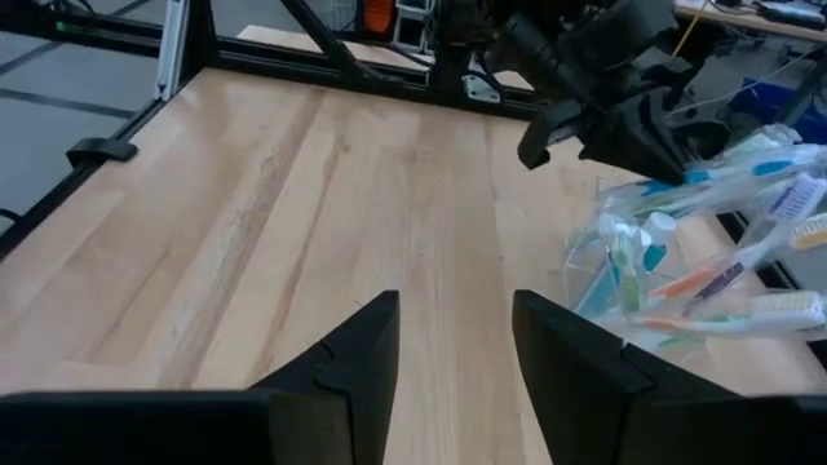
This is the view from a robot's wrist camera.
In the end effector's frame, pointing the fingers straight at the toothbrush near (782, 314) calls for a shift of 169 mm right and 52 mm down.
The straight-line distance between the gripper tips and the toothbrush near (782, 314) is 195 mm.
